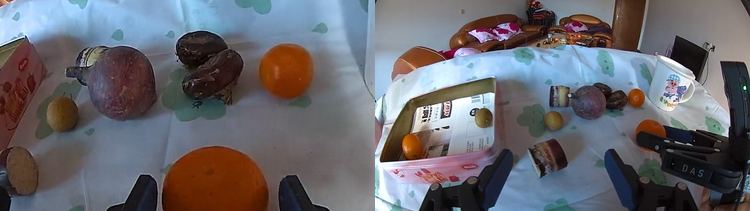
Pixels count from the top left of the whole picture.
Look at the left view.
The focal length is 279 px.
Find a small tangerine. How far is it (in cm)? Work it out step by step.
Pixel: (285, 70)
Endpoints: (285, 43), (285, 98)
Apparent span = 98 - 43 = 55 px
Actual span ≈ 3.5 cm
Depth = focal length * actual span / apparent span = 279 * 3.5 / 55 = 17.8 cm
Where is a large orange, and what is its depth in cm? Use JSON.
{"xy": [215, 196], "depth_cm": 10.6}
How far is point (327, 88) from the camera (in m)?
0.182
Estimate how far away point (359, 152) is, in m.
0.143
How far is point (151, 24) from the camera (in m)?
0.251
